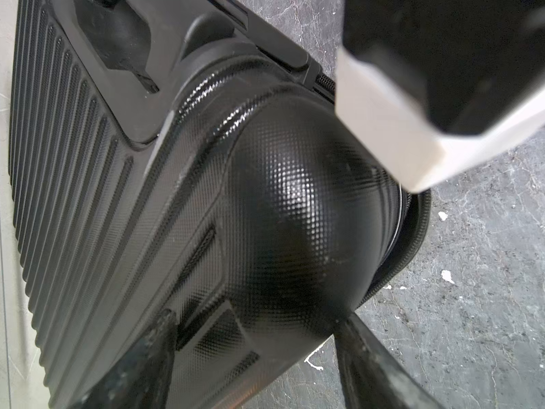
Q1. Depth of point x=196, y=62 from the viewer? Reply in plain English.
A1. From the lens, point x=196, y=62 is about 8.2 cm away.

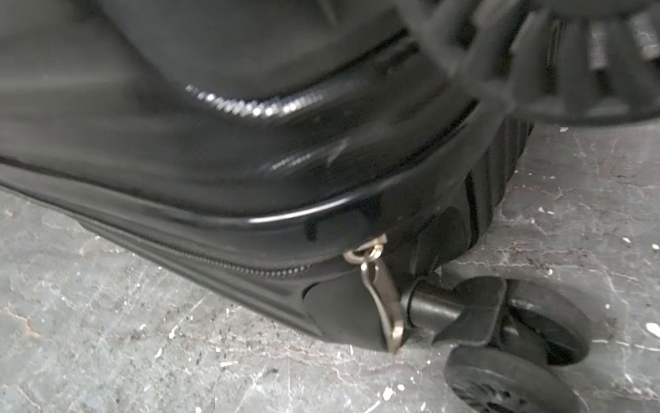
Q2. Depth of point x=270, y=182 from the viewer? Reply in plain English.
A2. From the lens, point x=270, y=182 is about 9.2 cm away.

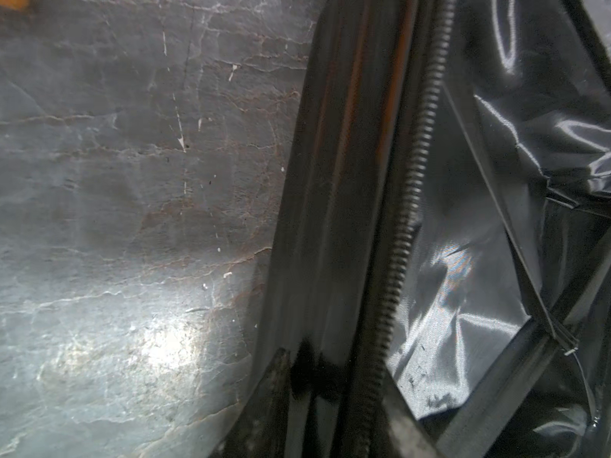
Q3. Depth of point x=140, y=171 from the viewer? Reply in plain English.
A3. From the lens, point x=140, y=171 is about 12.4 cm away.

